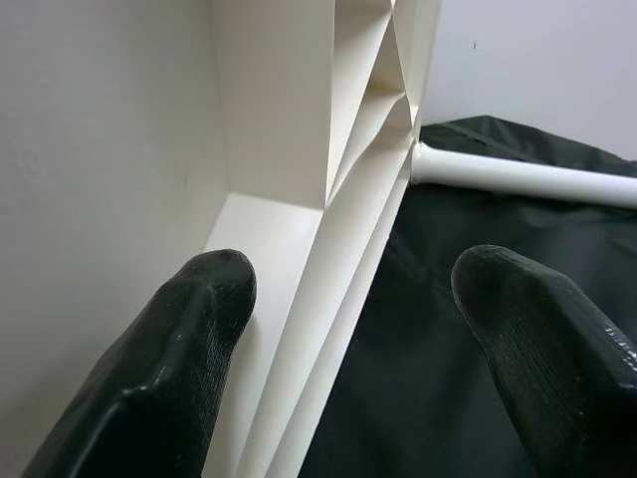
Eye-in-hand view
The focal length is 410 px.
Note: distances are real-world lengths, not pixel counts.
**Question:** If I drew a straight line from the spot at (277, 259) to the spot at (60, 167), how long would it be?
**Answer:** roughly 5.8 centimetres

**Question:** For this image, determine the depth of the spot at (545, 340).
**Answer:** roughly 6.7 centimetres

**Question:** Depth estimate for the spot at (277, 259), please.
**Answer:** roughly 11.6 centimetres

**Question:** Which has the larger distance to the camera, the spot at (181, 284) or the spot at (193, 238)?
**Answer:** the spot at (193, 238)

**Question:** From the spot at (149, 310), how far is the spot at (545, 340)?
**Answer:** roughly 6.6 centimetres

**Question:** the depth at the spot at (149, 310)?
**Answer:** roughly 6.8 centimetres

